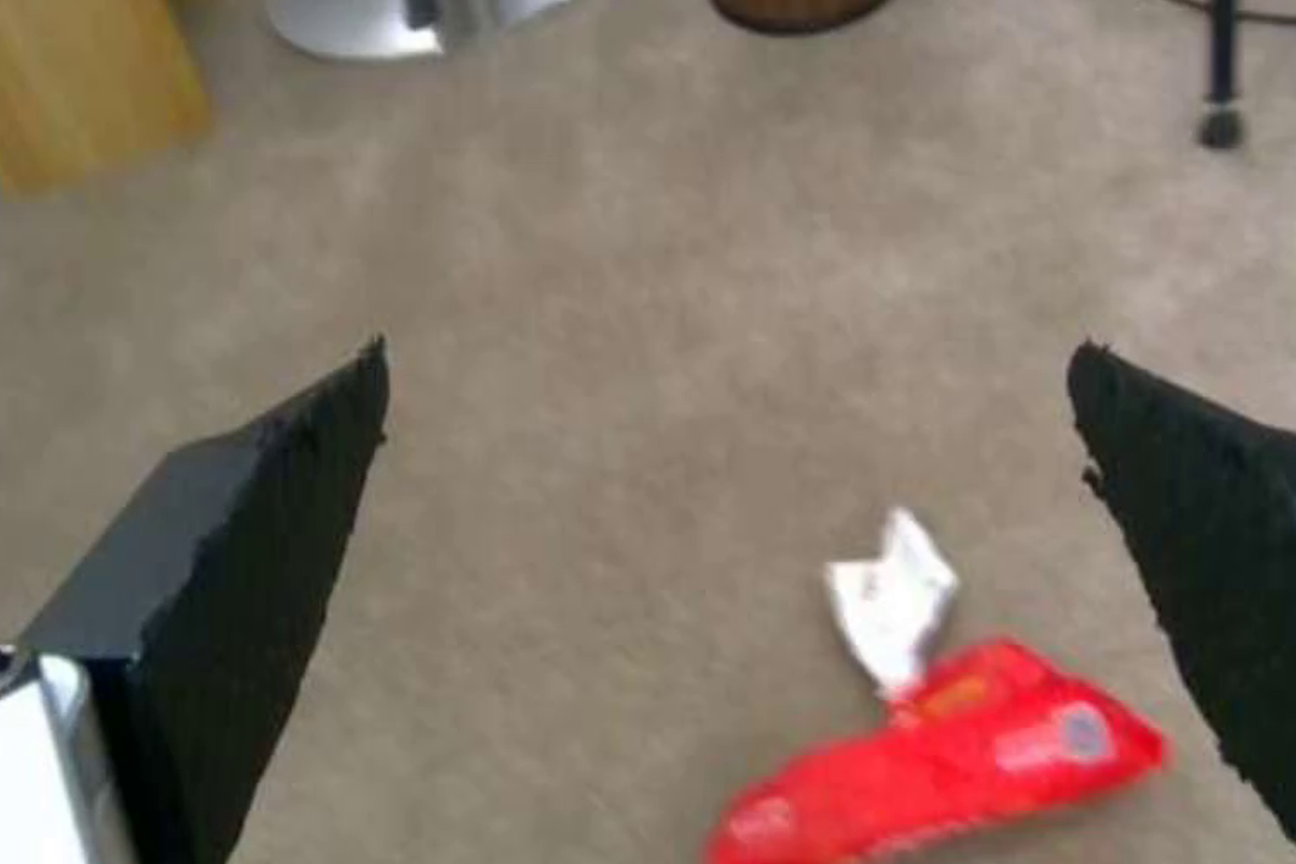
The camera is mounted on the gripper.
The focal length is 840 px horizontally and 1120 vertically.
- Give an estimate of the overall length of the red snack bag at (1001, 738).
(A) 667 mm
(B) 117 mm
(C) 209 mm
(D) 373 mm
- C
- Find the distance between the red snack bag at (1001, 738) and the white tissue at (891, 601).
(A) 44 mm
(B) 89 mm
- B
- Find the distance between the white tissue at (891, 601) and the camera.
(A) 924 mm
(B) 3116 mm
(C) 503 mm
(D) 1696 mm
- C
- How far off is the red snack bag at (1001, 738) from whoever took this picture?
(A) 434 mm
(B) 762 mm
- A
